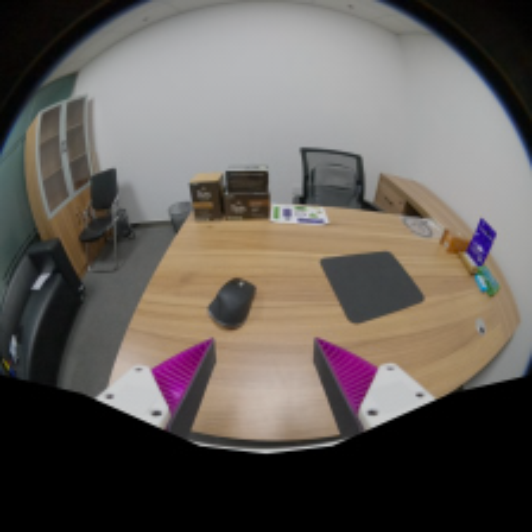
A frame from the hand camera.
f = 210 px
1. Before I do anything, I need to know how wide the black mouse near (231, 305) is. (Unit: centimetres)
Approx. 6.3 centimetres.
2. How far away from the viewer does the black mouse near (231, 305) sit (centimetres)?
Approx. 37.3 centimetres.
